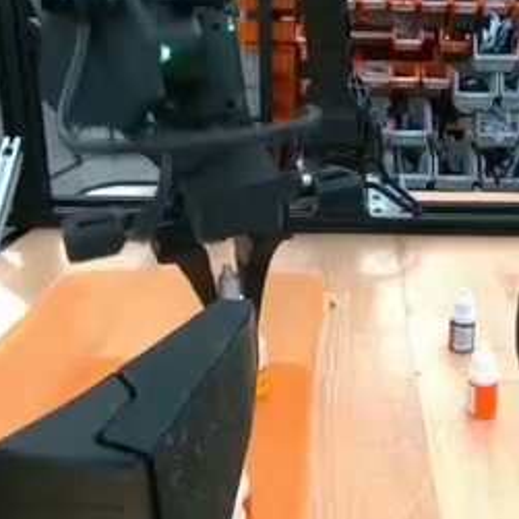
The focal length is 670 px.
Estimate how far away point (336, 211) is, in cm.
75.9
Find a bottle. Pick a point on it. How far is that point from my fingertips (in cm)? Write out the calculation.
Where the fingertips would meet: pixel (391, 313), depth: about 10.9 cm
Bottle: pixel (484, 375), depth: about 42.8 cm
Forward = object depth - fingertip depth = 42.8 - 10.9 = 31.9 cm
Right of the fingertips: about 9.1 cm
Down from the fingertips: about 9.4 cm
Distance = sqrt(forward^2 + right^2 + down^2) = sqrt(31.9^2 + 9.1^2 + 9.4^2) = 34.5 cm
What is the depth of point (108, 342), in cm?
48.5
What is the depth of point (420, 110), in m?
2.400
